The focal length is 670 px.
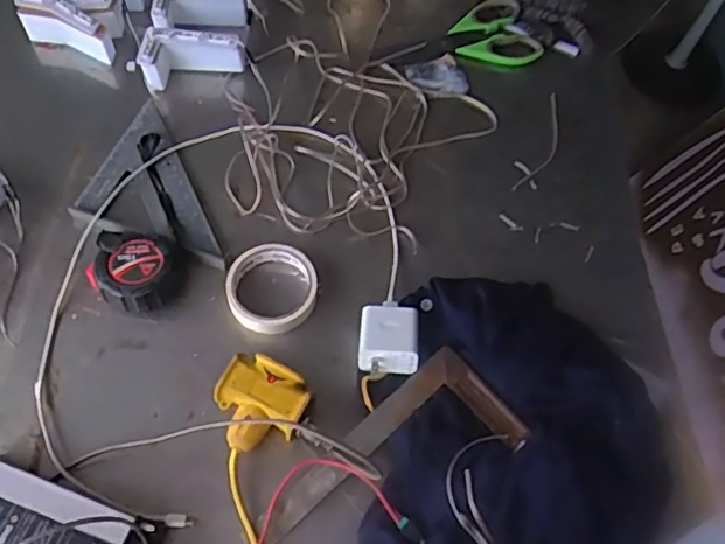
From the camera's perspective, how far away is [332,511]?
59.3cm

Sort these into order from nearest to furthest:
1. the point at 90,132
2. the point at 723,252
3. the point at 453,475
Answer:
the point at 453,475
the point at 90,132
the point at 723,252

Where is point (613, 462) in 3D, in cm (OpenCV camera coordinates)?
(22.6, 17.2, 60.5)

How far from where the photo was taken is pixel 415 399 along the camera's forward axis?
614 mm

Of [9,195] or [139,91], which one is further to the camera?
[139,91]

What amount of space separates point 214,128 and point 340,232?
0.700ft

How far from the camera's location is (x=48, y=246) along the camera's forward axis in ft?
2.285

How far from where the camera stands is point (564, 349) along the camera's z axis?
2.079 feet

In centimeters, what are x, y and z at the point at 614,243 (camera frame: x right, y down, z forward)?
(28.5, -3.2, 76.0)

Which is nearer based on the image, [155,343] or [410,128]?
[155,343]

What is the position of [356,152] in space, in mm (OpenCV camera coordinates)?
(-7, -140, 781)

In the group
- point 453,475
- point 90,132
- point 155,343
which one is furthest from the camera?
point 90,132

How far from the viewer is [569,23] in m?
0.925

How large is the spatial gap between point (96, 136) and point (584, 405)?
0.613m

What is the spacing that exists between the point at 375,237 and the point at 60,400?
0.358m

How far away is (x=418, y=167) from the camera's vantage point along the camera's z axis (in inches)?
31.07

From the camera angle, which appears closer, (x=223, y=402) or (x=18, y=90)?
(x=223, y=402)

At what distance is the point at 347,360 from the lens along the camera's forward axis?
664mm

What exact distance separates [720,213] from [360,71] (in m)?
1.085

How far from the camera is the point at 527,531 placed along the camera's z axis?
1.867ft

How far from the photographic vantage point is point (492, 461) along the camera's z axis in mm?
592

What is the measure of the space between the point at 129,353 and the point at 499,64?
59.6 centimetres

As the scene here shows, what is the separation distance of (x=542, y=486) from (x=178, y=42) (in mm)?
638
